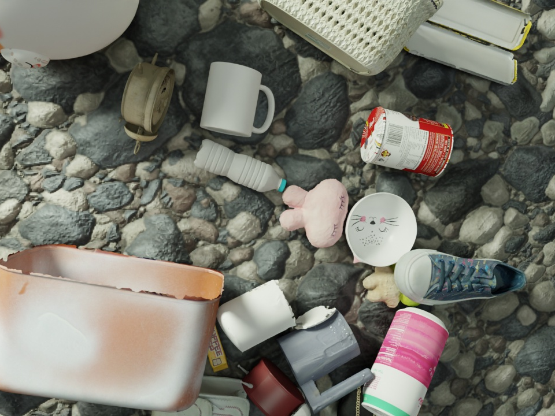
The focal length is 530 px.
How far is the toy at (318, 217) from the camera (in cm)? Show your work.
Edges: (279, 217), (346, 216)
True size: about 10.3 cm
Apparent size = sqrt((346 - 279)^2 + (217 - 216)^2) = 67 px
Depth = focal length * true size / apparent size = 530 * 10.3 / 67 = 81.5 cm
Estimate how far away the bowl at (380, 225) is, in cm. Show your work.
Edges: (380, 192), (380, 267)
True size: about 11.8 cm
Apparent size = 267 - 192 = 75 px
Depth = focal length * true size / apparent size = 530 * 11.8 / 75 = 83.4 cm
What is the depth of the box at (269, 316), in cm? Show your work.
Edges: (234, 344), (335, 308)
True size: about 16.2 cm
Apparent size = sqrt((335 - 234)^2 + (344 - 308)^2) = 107 px
Depth = focal length * true size / apparent size = 530 * 16.2 / 107 = 80.2 cm
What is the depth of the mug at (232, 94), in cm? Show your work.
Edges: (205, 94), (275, 106)
True size: about 10.3 cm
Apparent size = sqrt((275 - 205)^2 + (106 - 94)^2) = 71 px
Depth = focal length * true size / apparent size = 530 * 10.3 / 71 = 76.9 cm
